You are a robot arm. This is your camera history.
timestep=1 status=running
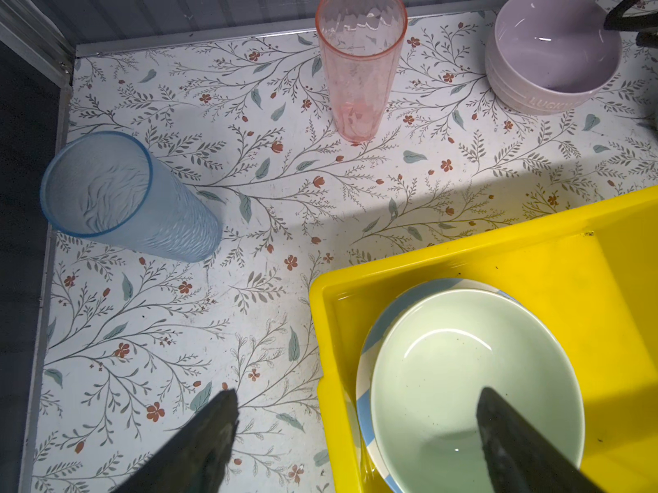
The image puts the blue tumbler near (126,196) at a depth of 298 mm.
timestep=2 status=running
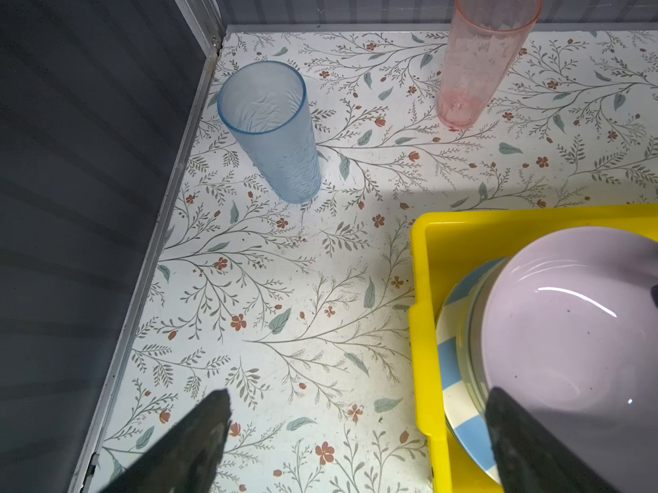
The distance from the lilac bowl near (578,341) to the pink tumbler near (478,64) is 272 mm.
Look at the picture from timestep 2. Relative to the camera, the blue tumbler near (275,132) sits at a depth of 251 mm.
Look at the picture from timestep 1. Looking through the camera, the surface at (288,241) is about 352 mm away.
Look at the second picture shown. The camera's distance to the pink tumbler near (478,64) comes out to 287 mm.
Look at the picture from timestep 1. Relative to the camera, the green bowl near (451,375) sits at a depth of 248 mm.
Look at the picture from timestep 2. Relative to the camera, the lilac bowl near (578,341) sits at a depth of 201 mm.
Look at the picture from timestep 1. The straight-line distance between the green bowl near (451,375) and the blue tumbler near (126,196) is 356 mm.
